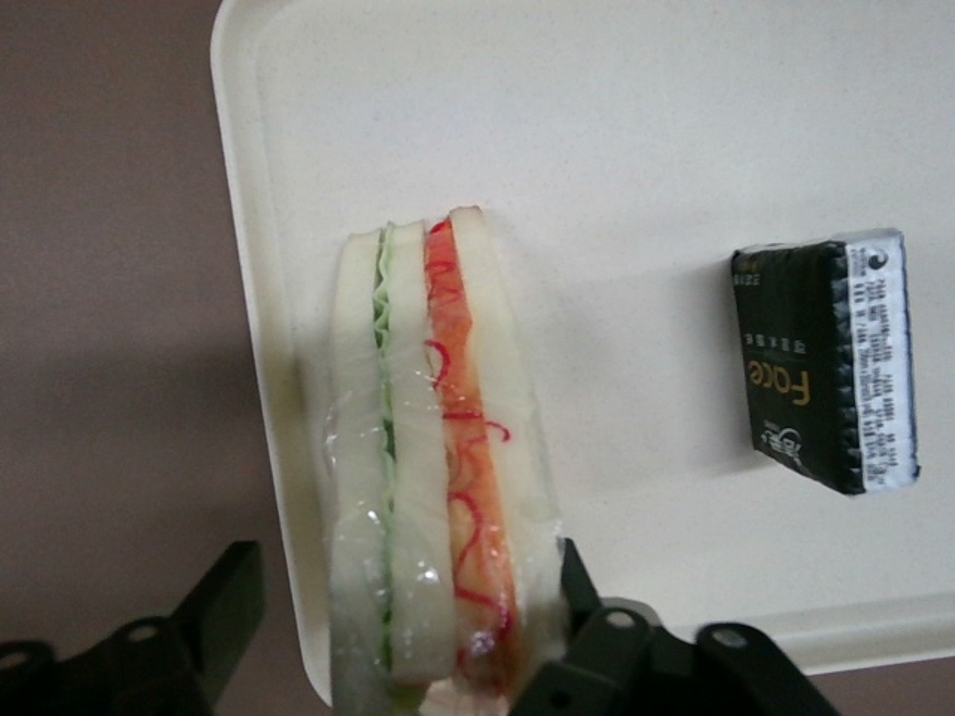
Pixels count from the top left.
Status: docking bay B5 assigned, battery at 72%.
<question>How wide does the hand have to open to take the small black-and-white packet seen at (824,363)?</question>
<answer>About 53 mm</answer>
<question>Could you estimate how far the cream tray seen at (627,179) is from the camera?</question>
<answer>About 203 mm</answer>
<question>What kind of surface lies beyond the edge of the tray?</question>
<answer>A plain brownish surface</answer>
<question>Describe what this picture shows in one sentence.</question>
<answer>A plastic-wrapped sandwich with green and orange-red filling lies near a robot gripper's black jaws, with a small black-and-white packet to its right on a cream tray.</answer>
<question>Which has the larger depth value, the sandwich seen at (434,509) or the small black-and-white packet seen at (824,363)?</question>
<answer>The small black-and-white packet</answer>
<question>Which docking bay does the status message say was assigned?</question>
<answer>The assigned docking bay is B5.</answer>
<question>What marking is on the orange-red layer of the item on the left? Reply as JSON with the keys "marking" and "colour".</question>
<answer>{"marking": "curvy, squiggly lines", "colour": "red"}</answer>
